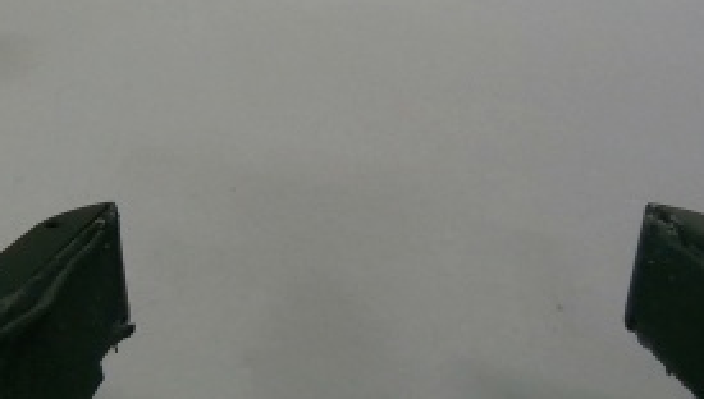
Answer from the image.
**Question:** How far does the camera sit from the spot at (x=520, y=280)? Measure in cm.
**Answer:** approx. 13.8 centimetres

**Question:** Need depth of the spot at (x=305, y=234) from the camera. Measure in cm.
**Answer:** approx. 14.7 centimetres

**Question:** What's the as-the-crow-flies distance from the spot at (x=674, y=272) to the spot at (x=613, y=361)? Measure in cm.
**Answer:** approx. 5.0 centimetres

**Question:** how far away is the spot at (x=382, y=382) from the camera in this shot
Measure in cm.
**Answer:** approx. 12.1 centimetres

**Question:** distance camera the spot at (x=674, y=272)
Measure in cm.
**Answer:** approx. 8.2 centimetres

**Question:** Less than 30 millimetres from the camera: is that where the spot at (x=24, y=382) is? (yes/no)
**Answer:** no

